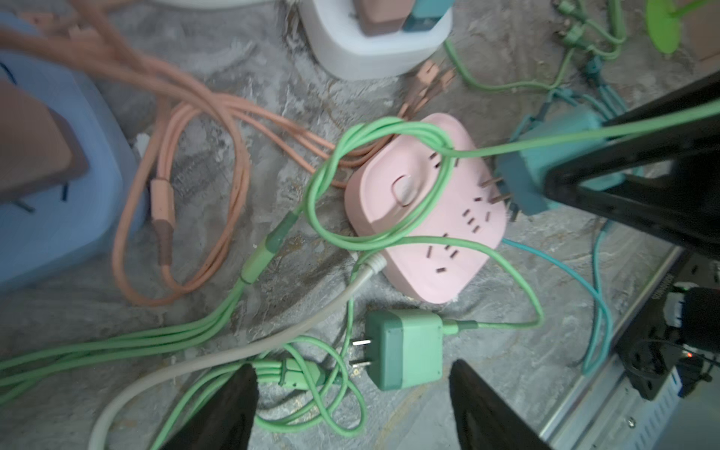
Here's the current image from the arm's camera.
- What's the distance from my viewpoint to the spot at (203, 51)? Roughly is fine. Say it as you would aloud.
- Six inches.
- The loose green plug seen at (407, 353) is it farther from camera than the spot at (587, 367)? Yes or no?
- No.
- Roughly how far is the loose green plug seen at (407, 353) from the spot at (459, 428) in the actual scene? Roughly is fine. Say it as you would aloud.
- Three inches.
- Which of the spot at (459, 428) and the spot at (404, 363) is at the front, depth-wise?
- The spot at (459, 428).
- What's the 3D distance the spot at (132, 326) to the spot at (203, 51)? Roughly is fine. Say it as you would aloud.
- Six inches.
- does the spot at (132, 326) sit closer to the lens than the spot at (539, 280) does
Yes or no?
- Yes.
- Compute the depth of the spot at (608, 186) in camera coordinates. Roughly is fine. Say it as you would aloud.
- Five inches.
- How far is the spot at (608, 186) away from the spot at (404, 363)? Roughly is fine. Say it as you would aloud.
- Six inches.
